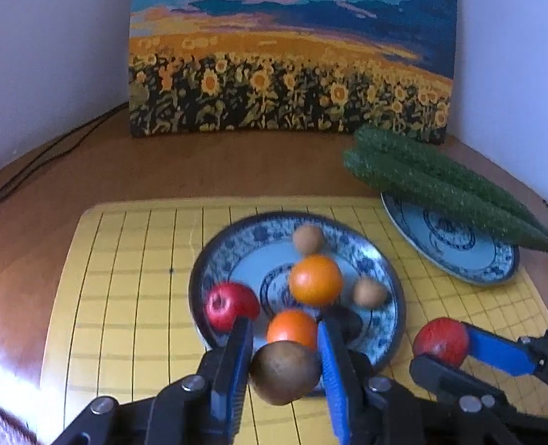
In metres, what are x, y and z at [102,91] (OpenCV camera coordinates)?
(-0.246, -0.193, 0.358)

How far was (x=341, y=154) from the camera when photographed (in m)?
0.37

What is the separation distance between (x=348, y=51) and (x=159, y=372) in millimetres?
419

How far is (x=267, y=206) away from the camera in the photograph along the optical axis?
10.75 inches

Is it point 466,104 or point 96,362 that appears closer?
point 96,362

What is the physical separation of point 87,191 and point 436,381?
1.082 ft

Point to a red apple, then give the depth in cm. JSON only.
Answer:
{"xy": [229, 304], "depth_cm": 16.3}

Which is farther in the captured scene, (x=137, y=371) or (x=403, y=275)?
(x=403, y=275)

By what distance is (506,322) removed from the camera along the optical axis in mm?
208

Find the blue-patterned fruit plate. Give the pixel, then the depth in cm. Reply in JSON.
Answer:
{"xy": [241, 241], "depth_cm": 22.9}

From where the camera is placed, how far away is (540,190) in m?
0.42

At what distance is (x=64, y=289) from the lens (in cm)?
18.4

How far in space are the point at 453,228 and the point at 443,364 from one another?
20.9cm

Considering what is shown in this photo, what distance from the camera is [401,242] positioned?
264 mm

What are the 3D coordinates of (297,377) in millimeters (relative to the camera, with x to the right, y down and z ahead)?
(8, 55, 98)

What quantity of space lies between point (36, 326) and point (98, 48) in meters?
0.36

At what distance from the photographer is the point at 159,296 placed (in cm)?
19.5

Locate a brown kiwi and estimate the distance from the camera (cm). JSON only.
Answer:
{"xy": [285, 374], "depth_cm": 9.7}

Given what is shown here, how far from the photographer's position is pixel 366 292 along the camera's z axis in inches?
7.51

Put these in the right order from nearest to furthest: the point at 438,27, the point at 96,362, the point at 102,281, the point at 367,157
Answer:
the point at 96,362 < the point at 102,281 < the point at 367,157 < the point at 438,27
